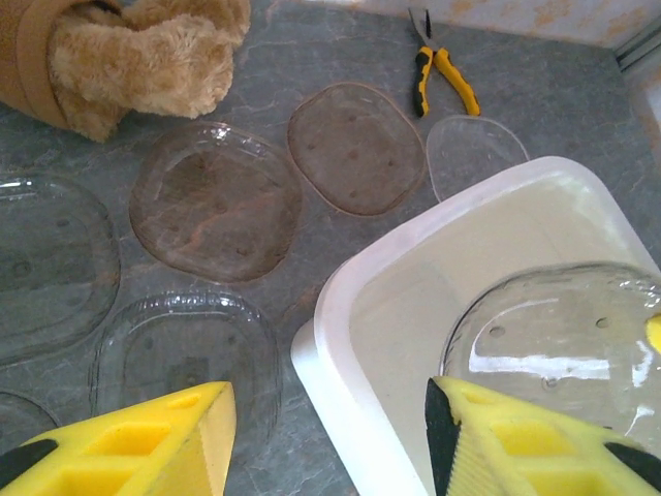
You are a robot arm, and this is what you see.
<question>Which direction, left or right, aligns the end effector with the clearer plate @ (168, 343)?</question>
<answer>Left.</answer>
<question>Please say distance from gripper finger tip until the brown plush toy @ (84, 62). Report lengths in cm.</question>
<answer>29.2cm.</answer>
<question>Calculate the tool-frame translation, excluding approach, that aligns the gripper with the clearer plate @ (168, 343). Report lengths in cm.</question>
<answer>13.1cm to the left; 14.0cm down.</answer>
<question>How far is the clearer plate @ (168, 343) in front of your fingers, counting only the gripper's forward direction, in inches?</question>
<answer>7.5in.</answer>
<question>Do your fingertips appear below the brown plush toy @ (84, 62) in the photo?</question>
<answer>Yes.</answer>
